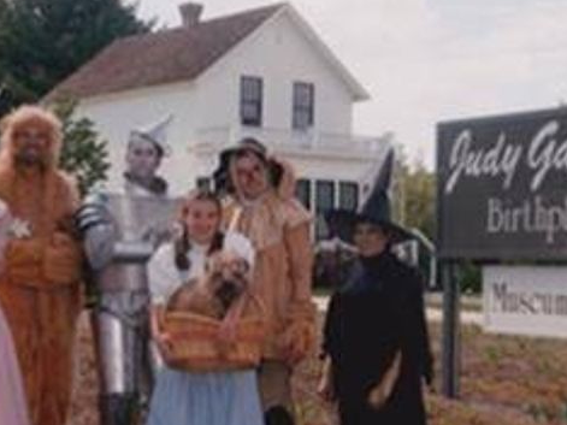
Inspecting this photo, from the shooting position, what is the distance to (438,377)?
5.47 metres

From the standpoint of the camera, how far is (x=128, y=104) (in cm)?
519

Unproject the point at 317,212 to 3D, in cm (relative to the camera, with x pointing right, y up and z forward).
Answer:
(10, 0, 523)

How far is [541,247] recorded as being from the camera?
5740 mm

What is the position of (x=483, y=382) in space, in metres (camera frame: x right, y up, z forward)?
(0.60, -0.51, 5.50)

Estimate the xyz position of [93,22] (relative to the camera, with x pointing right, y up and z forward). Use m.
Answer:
(-0.55, 0.55, 5.33)

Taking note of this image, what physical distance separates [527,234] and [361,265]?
2.35 ft

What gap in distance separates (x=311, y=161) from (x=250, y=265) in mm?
370

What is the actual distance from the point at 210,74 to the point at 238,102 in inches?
5.2

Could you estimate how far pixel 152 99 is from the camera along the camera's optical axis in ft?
17.3

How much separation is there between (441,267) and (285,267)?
2.00 feet

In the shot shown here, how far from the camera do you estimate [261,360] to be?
17.0 ft

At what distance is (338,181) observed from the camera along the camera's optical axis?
5.25 m

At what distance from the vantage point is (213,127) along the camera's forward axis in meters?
5.27

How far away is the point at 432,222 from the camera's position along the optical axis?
5.63m

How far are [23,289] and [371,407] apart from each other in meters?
1.07

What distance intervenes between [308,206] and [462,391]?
77 cm

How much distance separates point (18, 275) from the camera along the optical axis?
5152 millimetres
